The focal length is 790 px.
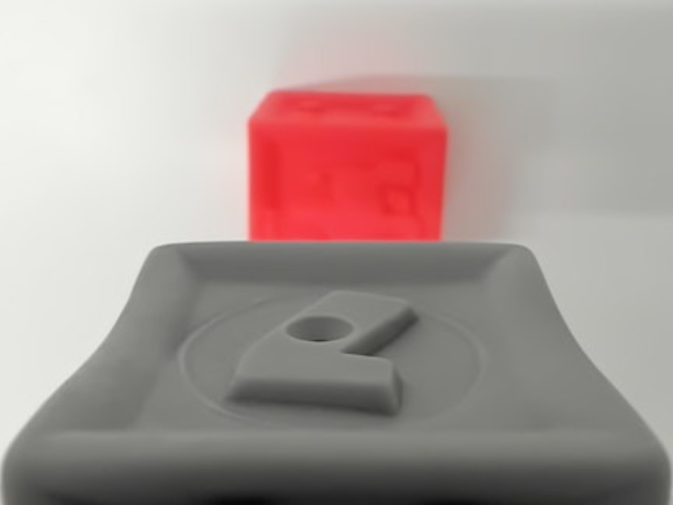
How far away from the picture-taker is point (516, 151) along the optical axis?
0.260 meters

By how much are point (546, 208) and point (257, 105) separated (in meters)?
0.103

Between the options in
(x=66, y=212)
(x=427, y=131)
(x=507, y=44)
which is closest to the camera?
(x=427, y=131)

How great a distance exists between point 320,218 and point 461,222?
0.233 feet

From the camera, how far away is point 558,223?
26.8 centimetres

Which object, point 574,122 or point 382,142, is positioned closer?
point 382,142

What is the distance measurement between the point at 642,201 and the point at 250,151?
138 mm

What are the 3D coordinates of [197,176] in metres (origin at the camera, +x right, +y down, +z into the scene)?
(-0.047, -0.025, 0.265)

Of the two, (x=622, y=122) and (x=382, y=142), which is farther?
(x=622, y=122)

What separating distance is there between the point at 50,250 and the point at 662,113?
0.691 ft

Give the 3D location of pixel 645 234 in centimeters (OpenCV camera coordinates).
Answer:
(10.6, -0.6, 26.9)

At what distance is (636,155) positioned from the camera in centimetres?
26.0

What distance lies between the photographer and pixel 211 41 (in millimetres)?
251

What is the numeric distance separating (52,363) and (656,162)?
8.73 inches

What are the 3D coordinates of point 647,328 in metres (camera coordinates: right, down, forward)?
(0.110, 0.027, 0.281)

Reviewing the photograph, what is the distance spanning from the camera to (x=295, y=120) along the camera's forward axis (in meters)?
0.212

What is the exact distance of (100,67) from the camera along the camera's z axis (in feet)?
0.833

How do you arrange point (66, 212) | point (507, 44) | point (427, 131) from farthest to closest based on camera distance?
point (66, 212) → point (507, 44) → point (427, 131)

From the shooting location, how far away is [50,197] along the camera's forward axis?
26.8cm

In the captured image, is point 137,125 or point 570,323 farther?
point 570,323

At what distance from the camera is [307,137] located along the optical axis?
0.685 ft

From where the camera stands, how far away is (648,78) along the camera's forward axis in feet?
0.827

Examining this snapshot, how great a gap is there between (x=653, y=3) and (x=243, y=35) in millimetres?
129
